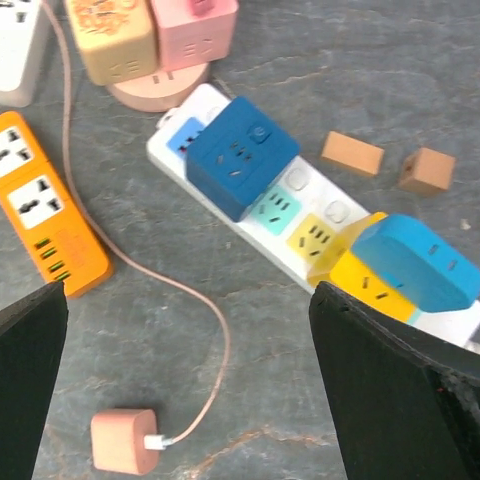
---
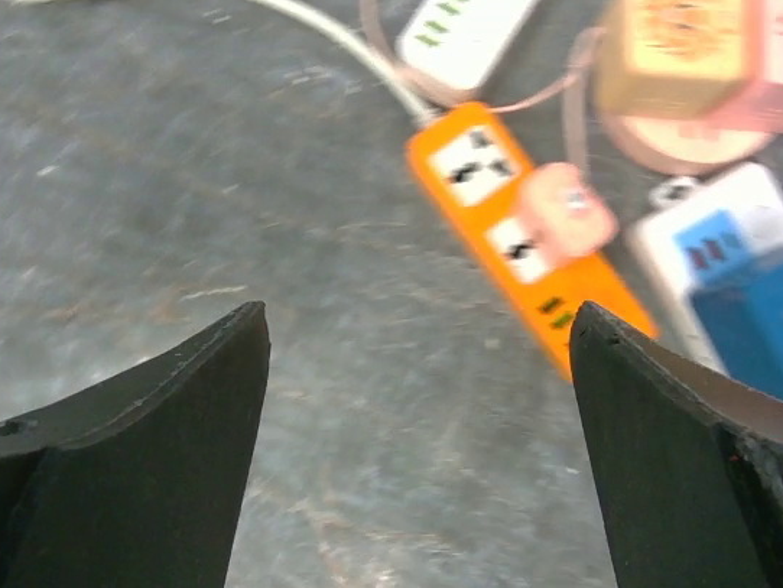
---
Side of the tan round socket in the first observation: left.
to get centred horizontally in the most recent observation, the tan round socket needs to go left.
